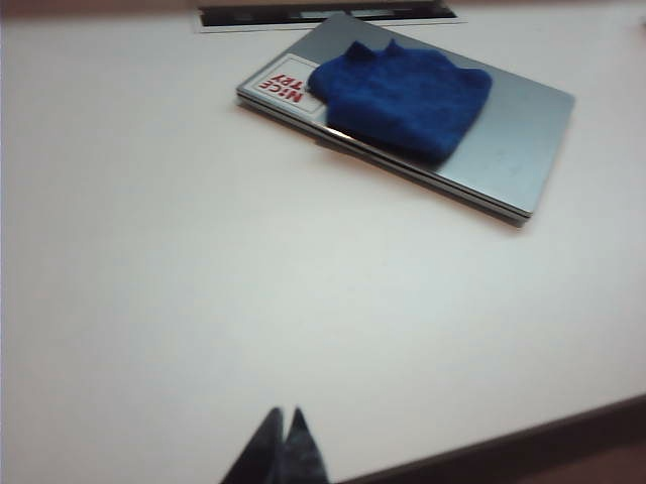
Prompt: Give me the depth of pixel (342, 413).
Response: The camera is 29.9 cm from pixel (342, 413).

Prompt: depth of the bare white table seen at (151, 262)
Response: Around 36.1 cm.

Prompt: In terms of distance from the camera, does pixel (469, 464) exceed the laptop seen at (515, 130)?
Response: Nope

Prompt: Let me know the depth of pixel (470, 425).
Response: It's about 30.2 cm away.

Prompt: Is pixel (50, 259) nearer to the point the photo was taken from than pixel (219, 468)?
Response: Nope

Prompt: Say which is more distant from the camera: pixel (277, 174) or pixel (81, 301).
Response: Pixel (277, 174) sits farther back.

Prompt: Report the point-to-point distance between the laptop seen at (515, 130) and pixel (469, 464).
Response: It comes to 33.4 cm.

